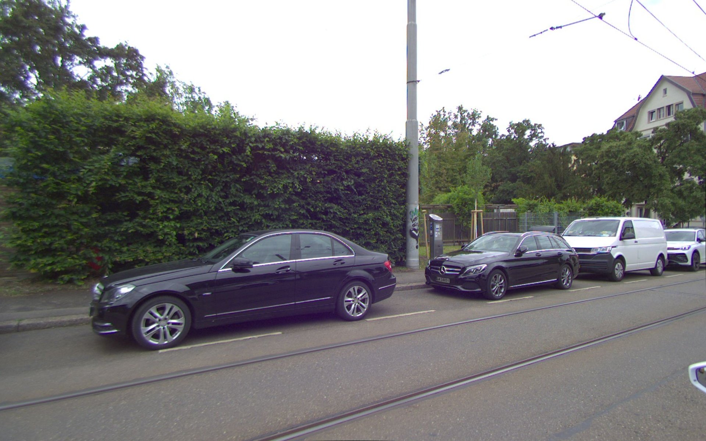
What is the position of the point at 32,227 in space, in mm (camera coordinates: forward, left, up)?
(6780, 6045, -79)

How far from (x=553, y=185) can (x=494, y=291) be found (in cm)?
3498

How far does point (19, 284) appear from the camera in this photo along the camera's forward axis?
681cm

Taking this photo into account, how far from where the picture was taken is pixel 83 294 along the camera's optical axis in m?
6.75

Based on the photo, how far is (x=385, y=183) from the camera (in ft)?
35.8

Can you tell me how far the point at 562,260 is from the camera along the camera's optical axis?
31.5 ft

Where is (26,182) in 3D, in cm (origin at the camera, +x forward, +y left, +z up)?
(705, 640, 76)

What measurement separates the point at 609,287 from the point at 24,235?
1257cm

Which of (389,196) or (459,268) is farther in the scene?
(389,196)

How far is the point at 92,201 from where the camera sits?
7.79 metres

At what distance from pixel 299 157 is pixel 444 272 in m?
5.24

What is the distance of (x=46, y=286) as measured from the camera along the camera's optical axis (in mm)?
6826

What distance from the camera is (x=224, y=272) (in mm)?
4876

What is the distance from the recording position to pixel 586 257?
10.9 metres

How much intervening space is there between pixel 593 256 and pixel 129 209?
12713 mm

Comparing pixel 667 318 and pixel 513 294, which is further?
pixel 513 294

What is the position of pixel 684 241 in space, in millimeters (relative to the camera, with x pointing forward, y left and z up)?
(14009, -12704, -700)

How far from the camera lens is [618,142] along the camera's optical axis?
24559 mm

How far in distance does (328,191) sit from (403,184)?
2.49 metres

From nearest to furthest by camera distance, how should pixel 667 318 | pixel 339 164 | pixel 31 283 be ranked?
1. pixel 667 318
2. pixel 31 283
3. pixel 339 164

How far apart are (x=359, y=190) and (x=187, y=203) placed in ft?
15.4

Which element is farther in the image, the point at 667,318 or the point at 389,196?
the point at 389,196

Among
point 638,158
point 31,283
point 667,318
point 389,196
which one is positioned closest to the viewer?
point 667,318
